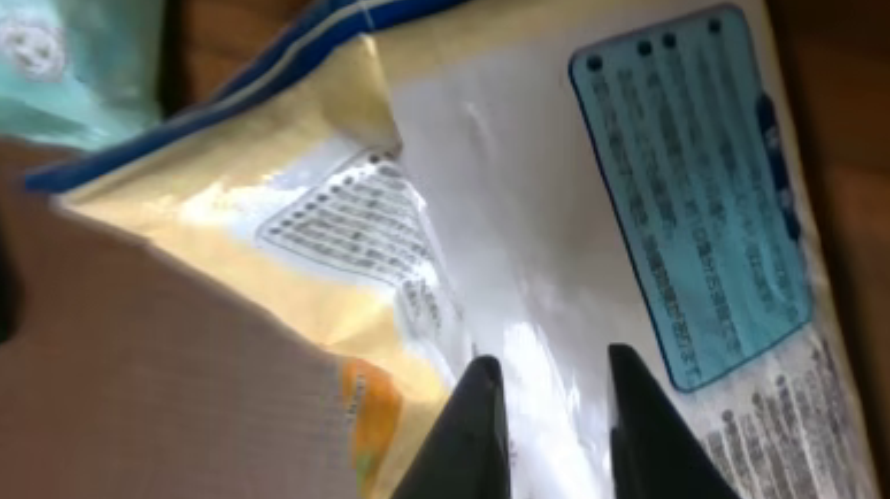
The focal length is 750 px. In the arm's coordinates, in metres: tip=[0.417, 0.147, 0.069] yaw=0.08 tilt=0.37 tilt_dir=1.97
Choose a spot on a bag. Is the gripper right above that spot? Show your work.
Bag: at (486, 178)
Going straight down, the gripper lands at: (553, 344)
Error right in the image ≈ -0.011 m
Error up in the image ≈ 0.027 m
Image right, in the arm's axes = (cos(yaw), sin(yaw)) = (cos(0.08), sin(0.08)) = (0.997, 0.080)
Image up, in the arm's axes = (-sin(yaw), cos(yaw)) = (-0.080, 0.997)
Move = error right × image right + error up × image up = -0.011 × (0.997, 0.080) + 0.027 × (-0.080, 0.997) = (-0.013, 0.026) m
Target = tip + move = (0.417, 0.147) + (-0.013, 0.026) = (0.404, 0.173) m
Distance to move = √((-0.013)² + 0.026²) = 0.029 m
Lined up (within 0.02 m)? 0.029 ≥ 0.02, so no
